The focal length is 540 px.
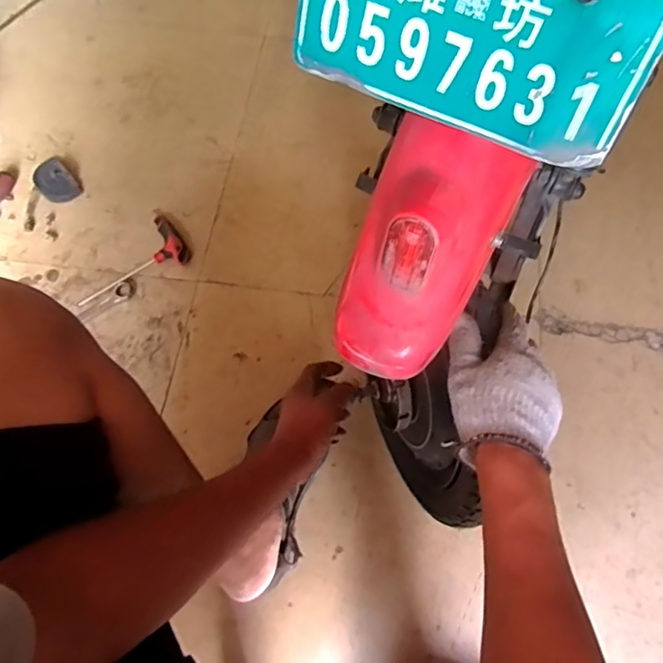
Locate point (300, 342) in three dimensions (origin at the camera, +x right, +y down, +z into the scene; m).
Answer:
(-0.045, 0.016, 0.896)

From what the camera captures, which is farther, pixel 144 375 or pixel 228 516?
pixel 144 375

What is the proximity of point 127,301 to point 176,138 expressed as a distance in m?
0.356

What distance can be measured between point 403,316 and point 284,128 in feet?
2.560

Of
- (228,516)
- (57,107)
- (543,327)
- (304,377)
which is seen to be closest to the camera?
(228,516)

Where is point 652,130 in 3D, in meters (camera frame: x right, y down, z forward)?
(0.681, -0.428, 1.045)

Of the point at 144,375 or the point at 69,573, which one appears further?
the point at 144,375

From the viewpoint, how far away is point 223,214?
1017 millimetres

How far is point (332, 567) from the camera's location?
31.36 inches

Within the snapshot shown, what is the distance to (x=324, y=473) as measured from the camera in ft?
2.742

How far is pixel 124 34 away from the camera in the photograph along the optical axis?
3.911ft

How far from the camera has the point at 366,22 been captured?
11.01 inches

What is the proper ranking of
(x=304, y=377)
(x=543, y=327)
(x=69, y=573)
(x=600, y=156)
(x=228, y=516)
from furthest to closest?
1. (x=543, y=327)
2. (x=304, y=377)
3. (x=228, y=516)
4. (x=69, y=573)
5. (x=600, y=156)

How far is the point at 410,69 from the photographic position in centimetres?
28.4

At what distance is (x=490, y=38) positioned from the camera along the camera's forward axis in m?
0.257

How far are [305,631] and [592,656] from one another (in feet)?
1.749

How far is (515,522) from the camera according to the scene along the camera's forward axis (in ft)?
1.260

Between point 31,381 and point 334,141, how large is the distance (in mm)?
773

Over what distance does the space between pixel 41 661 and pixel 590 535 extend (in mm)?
723

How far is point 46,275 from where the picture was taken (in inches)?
38.60

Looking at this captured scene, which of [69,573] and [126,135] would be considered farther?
[126,135]

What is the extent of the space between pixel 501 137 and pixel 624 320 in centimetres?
75.1

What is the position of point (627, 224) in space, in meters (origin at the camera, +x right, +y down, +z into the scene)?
(0.569, -0.205, 0.959)
